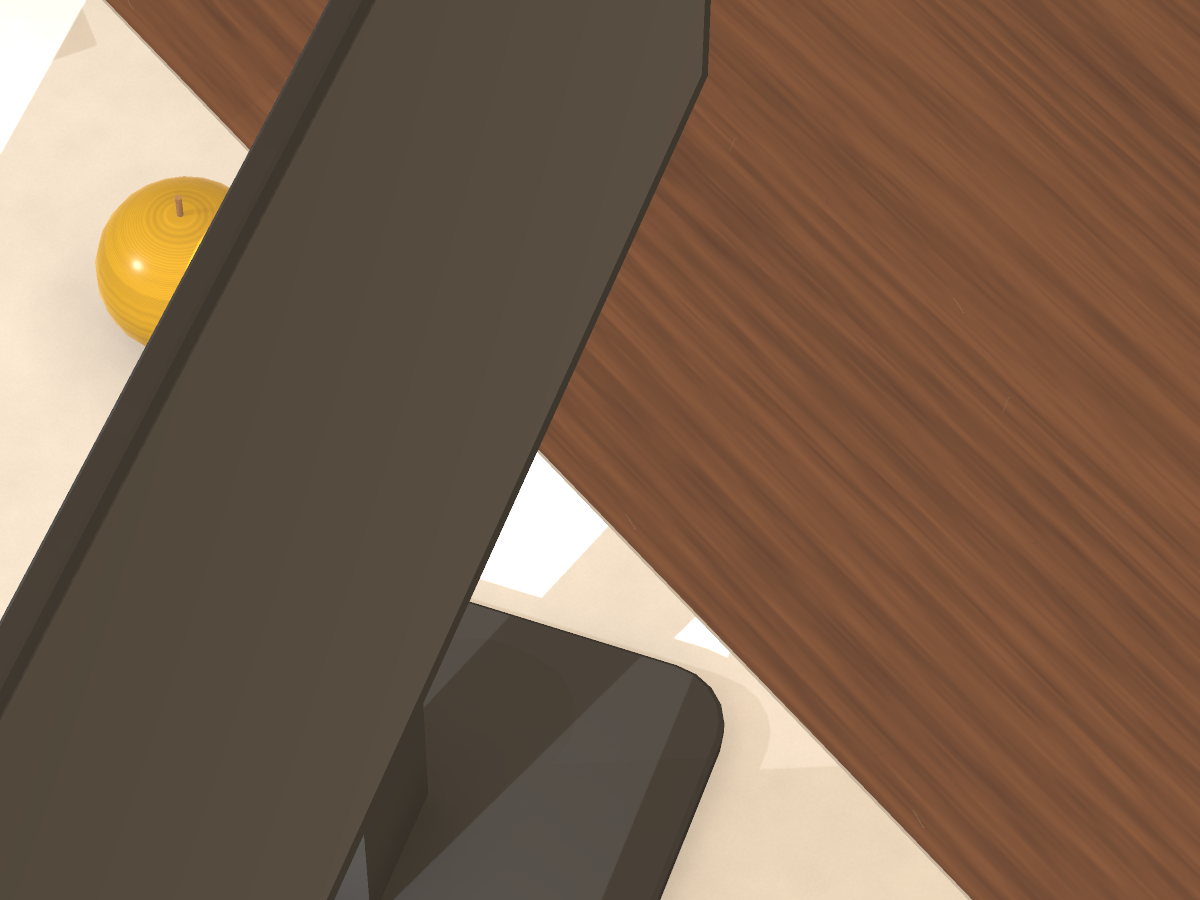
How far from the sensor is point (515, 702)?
4.893ft

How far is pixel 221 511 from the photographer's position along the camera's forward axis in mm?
1077

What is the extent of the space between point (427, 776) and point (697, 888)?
104mm

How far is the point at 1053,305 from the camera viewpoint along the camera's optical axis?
2.47 meters

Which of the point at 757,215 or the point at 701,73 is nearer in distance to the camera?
the point at 701,73

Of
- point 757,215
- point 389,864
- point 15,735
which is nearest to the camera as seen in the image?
point 15,735

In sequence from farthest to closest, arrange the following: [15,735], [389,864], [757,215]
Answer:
[757,215] > [389,864] > [15,735]

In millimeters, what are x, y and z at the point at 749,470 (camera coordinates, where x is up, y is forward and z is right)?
(-12, 2398, 87)

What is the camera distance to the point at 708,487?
2390mm

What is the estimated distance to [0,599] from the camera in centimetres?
152.8

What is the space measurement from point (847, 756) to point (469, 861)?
85.3 cm

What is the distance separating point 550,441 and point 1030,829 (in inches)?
14.58

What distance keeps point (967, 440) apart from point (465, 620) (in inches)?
36.99

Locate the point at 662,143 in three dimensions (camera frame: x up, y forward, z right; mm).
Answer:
(110, 1487, 23)

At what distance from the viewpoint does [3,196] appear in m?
1.64

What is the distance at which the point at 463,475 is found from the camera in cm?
133.4

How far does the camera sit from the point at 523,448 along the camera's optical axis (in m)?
1.41

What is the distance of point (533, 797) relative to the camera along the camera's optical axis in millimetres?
1469

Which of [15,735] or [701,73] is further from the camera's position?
[701,73]

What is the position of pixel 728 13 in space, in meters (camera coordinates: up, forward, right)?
(0.275, 2.600, 0.081)

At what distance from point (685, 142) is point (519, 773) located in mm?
1111

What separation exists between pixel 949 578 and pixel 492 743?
0.91 metres
